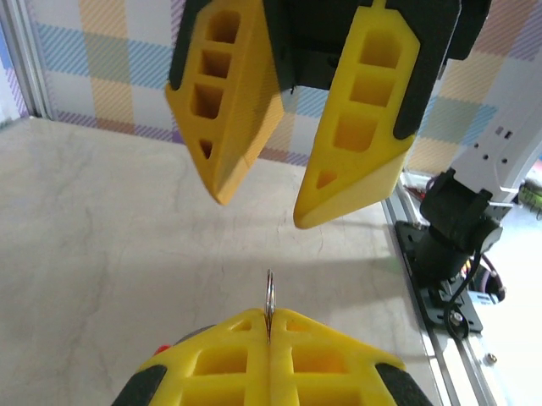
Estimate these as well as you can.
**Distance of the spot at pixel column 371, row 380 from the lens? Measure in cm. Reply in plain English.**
The distance from the camera to the spot at pixel column 371, row 380 is 5.8 cm.

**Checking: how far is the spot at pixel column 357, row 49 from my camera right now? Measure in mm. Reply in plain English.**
From the viewpoint of this photo, the spot at pixel column 357, row 49 is 90 mm away.

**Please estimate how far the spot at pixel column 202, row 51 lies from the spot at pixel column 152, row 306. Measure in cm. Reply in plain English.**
The distance of the spot at pixel column 202, row 51 from the spot at pixel column 152, row 306 is about 32.6 cm.

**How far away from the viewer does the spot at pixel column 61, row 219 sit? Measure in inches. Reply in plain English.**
In camera coordinates, the spot at pixel column 61, row 219 has a depth of 17.8 in.

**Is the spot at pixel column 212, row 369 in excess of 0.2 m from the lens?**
No.

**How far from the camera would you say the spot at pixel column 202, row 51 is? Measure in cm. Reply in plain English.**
Seen from the camera, the spot at pixel column 202, row 51 lies at a depth of 10.2 cm.

